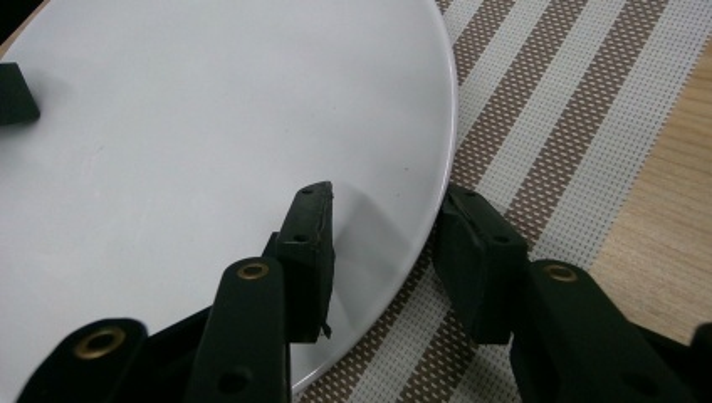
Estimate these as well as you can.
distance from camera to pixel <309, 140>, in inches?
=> Approx. 4.9 in
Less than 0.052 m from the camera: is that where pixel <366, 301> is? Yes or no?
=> No
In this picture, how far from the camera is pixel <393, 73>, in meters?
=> Approx. 0.115 m
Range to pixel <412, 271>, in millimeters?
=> Approx. 96 mm
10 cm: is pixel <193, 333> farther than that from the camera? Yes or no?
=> No
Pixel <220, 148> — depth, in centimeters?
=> Approx. 14.0 cm
